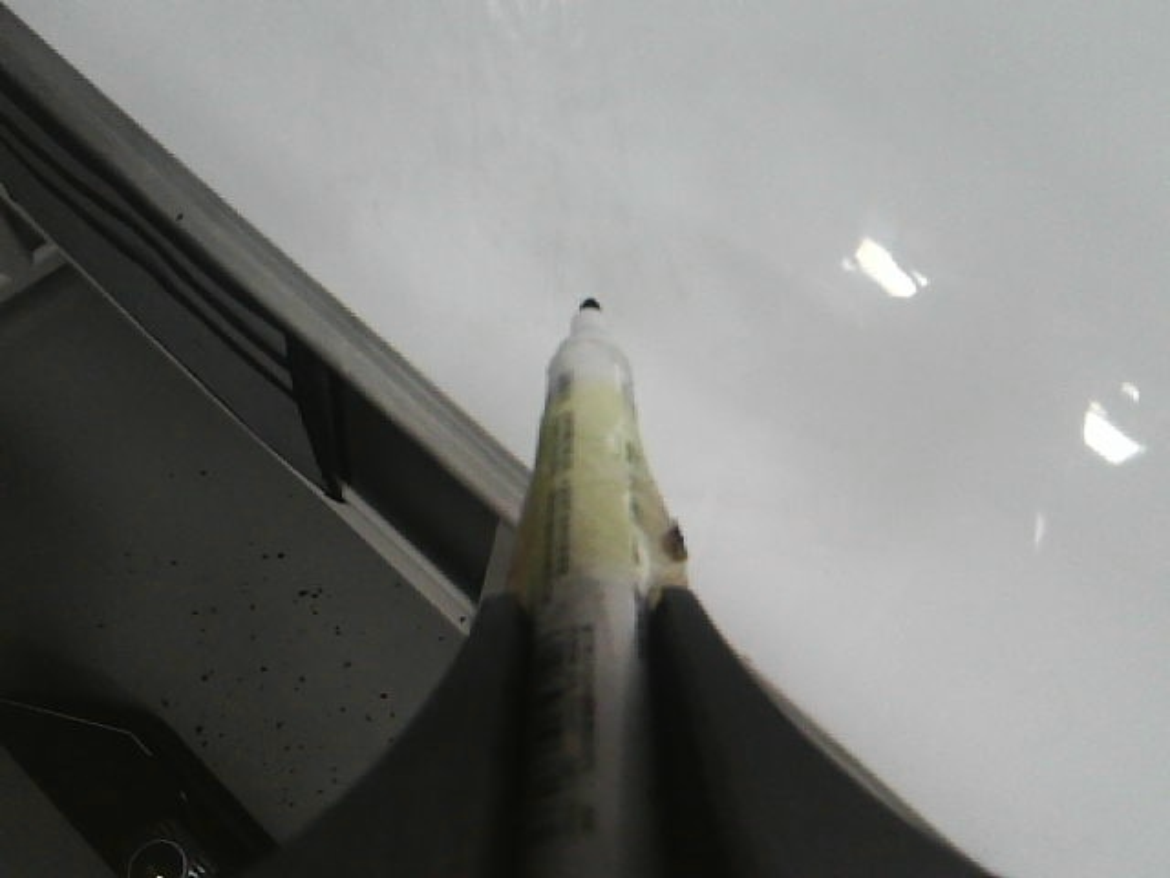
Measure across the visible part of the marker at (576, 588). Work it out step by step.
Physical span ≈ 1.9 cm
Opposite edges: (510, 588), (659, 588)
Span in the image = 659 − 510 = 149 px
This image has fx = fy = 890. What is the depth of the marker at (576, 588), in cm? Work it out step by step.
Depth = focal length × physical span ÷ span in the image = 890 × 1.9 ÷ 149 = 11.3 cm
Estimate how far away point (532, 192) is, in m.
0.270
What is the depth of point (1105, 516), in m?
0.228
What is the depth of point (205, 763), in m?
0.961
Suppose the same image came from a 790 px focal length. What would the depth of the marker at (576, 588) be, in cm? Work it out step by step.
Depth = focal length × physical span ÷ span in the image = 790 × 1.9 ÷ 149 = 10.1 cm
